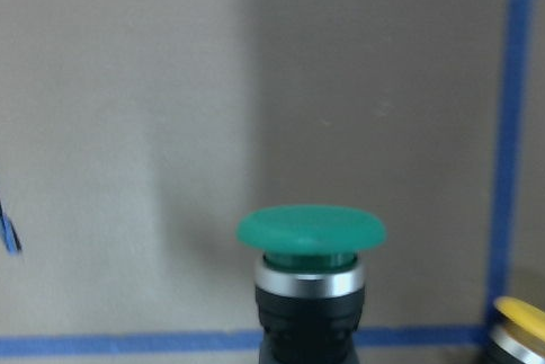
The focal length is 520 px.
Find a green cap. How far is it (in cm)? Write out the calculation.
Pixel: (321, 238)
Edge pixels: (238, 237), (384, 237)
Size in pixels = 384 - 238 = 146 px
Real size ≈ 3.9 cm
Depth = focal length · real size / size in pixels = 520 · 3.9 / 146 = 13.9 cm
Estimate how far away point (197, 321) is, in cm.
23.1
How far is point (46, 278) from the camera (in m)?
0.225
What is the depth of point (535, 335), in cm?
20.6
